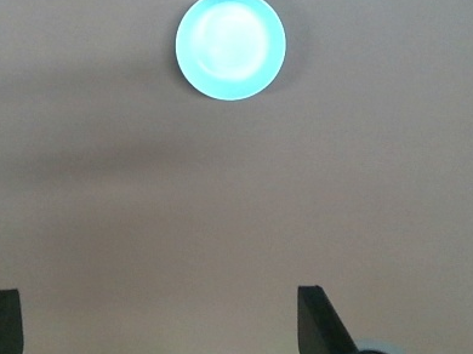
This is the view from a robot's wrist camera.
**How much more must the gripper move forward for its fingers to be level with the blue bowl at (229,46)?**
Approx. 40.1 centimeters.

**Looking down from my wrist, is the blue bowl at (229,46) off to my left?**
No.

